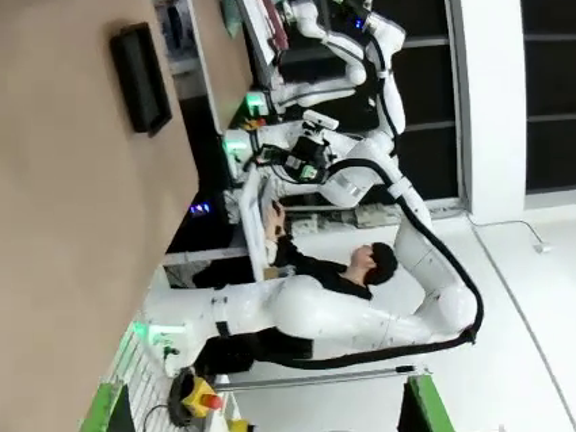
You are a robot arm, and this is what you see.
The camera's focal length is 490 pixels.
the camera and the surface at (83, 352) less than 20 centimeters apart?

no

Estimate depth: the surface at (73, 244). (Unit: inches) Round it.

about 22 inches

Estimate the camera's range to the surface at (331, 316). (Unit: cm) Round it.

about 98 centimeters

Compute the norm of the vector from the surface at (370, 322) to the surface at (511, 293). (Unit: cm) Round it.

about 339 centimeters

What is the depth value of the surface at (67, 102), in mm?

about 574 millimeters

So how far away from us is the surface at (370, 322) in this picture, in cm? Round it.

about 98 centimeters

